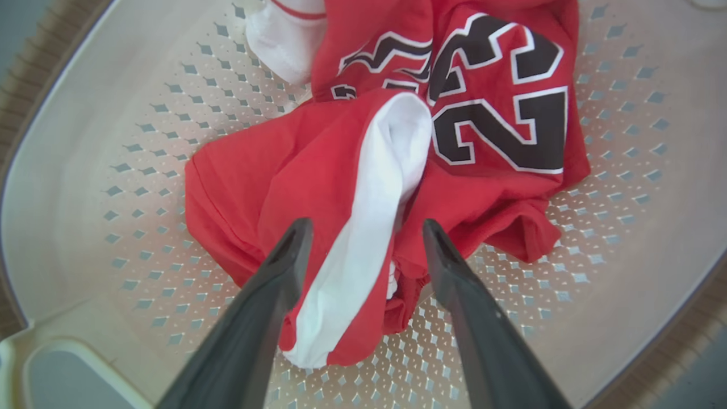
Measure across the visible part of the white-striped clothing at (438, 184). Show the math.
Actual size ≈ 24.4 cm
Opposite edges: (185, 184), (576, 184)
Size in pixels = 576 - 185 = 391 px
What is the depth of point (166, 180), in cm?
16.5
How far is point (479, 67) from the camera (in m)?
0.142
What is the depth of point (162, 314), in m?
0.148
